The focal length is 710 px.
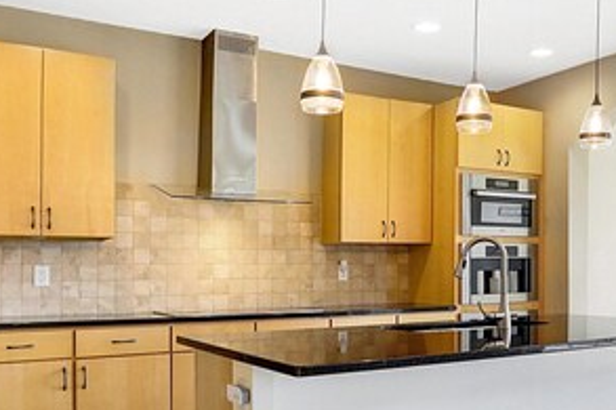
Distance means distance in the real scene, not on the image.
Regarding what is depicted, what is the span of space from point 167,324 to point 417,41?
2466 millimetres

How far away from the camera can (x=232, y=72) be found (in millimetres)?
4810

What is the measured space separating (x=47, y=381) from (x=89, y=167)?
1216 mm

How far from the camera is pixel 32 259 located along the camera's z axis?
4478 mm

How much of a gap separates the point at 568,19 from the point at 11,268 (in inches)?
143

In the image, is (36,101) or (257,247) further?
(257,247)

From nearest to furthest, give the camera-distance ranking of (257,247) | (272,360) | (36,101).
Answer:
1. (272,360)
2. (36,101)
3. (257,247)

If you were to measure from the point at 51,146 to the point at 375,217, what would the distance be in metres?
2.08

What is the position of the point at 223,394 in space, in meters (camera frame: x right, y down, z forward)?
(-0.29, 0.67, 2.52)

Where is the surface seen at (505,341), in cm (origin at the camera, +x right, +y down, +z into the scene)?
(70, 49, 241)

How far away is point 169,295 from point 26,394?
1092 mm

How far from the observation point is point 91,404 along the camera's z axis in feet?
13.0

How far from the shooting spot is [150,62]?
4882 millimetres

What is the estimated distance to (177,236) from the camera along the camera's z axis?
4831 millimetres

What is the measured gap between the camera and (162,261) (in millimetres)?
4765

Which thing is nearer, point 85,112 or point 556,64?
point 85,112

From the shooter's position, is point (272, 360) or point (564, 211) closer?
point (272, 360)

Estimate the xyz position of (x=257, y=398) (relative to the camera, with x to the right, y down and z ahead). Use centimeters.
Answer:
(-15, 60, 220)

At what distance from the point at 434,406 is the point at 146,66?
3.22 metres

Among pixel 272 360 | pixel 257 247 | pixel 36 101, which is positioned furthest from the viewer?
pixel 257 247

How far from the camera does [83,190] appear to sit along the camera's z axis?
14.2ft

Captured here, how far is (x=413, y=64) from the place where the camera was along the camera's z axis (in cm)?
540

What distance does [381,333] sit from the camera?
2748mm
